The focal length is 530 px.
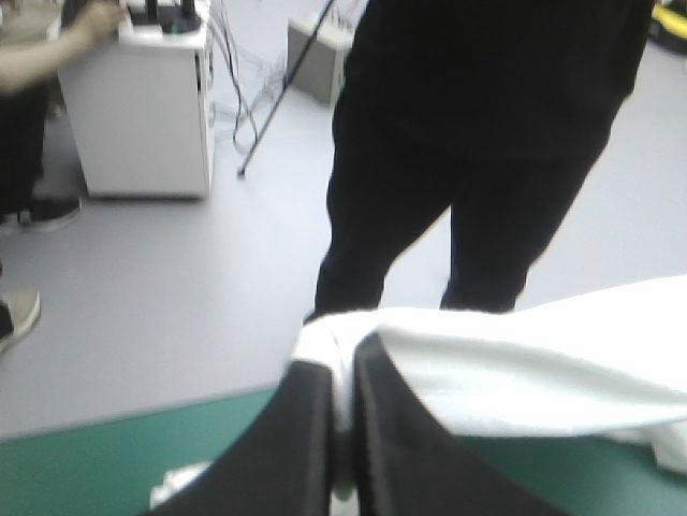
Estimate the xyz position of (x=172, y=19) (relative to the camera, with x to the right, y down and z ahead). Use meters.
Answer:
(-0.469, -0.596, 1.506)

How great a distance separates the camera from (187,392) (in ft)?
4.137

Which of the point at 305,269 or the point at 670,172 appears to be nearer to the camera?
the point at 305,269

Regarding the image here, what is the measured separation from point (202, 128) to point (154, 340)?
0.659 m

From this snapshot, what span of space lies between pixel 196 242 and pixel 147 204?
260mm

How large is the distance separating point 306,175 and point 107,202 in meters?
0.689

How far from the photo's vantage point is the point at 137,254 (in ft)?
5.242

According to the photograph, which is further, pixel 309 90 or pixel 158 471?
pixel 309 90

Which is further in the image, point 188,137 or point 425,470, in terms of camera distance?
point 188,137

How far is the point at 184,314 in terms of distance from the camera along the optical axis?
1438mm

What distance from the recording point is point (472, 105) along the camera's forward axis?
0.651 meters

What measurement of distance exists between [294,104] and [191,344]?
1348mm

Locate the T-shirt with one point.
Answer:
(537, 367)

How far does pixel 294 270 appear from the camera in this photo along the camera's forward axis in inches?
63.34

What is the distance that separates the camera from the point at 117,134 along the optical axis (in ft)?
5.348

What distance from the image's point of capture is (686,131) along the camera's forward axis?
8.160 ft

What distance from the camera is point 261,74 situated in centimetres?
253.5

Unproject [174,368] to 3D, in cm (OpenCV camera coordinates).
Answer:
(-40.4, 33.5, 130.9)
